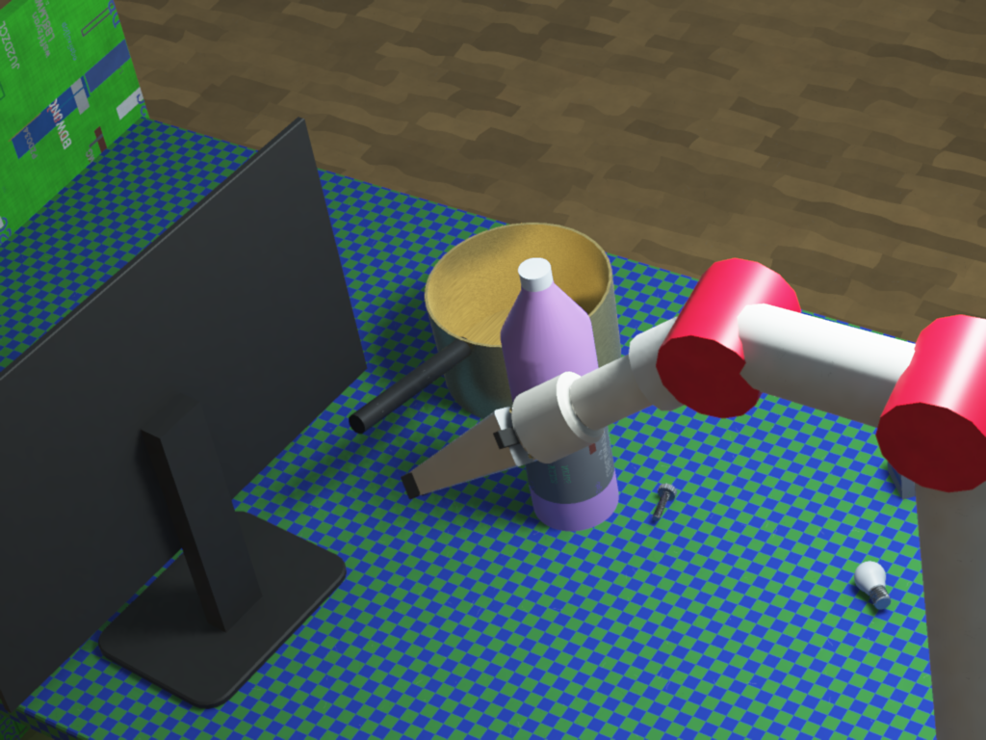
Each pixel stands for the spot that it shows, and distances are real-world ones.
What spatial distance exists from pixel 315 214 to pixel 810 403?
28.87 inches

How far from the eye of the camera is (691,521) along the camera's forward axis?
2357 mm

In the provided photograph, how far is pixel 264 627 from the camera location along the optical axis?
7.627 feet

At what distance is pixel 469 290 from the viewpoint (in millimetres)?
2590

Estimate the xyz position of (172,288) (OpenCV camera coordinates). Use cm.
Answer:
(-29.0, -7.4, 213.5)

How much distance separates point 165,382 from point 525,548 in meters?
0.422

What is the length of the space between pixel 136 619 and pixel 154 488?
8.27 inches

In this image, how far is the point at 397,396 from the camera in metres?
2.362

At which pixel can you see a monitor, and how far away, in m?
(176, 443), 2.169 m

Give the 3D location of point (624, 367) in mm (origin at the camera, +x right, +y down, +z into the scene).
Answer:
(100, -2, 1793)

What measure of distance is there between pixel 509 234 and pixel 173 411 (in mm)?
538

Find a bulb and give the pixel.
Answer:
(872, 583)

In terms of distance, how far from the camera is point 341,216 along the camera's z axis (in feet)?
9.208

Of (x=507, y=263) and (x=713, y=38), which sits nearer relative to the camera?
(x=507, y=263)

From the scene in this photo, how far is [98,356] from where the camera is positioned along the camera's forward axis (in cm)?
208.4

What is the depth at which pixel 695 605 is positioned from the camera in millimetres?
2276

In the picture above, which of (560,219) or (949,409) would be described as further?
(560,219)

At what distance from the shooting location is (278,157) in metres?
2.195

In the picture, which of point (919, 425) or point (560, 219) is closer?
point (919, 425)
